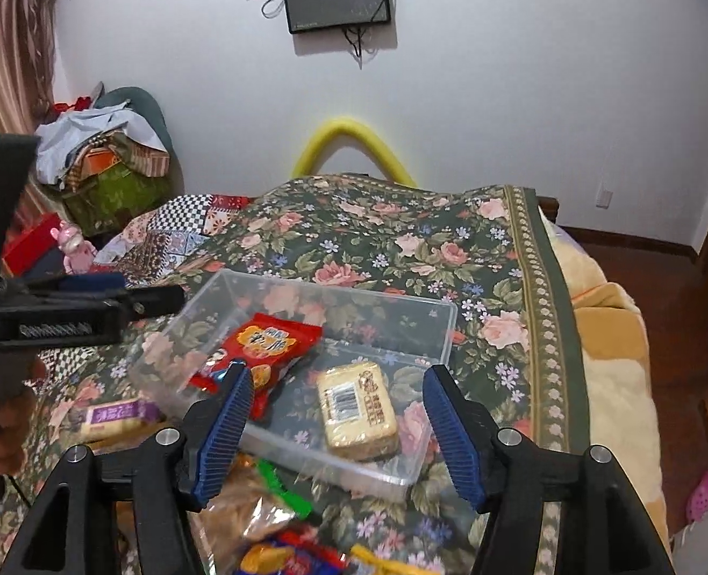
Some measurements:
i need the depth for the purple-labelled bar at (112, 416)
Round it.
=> 27 cm
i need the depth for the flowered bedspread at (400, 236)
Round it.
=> 50 cm
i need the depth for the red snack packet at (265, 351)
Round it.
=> 30 cm
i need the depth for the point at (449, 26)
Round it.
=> 91 cm
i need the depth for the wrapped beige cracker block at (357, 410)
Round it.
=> 23 cm
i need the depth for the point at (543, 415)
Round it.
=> 23 cm
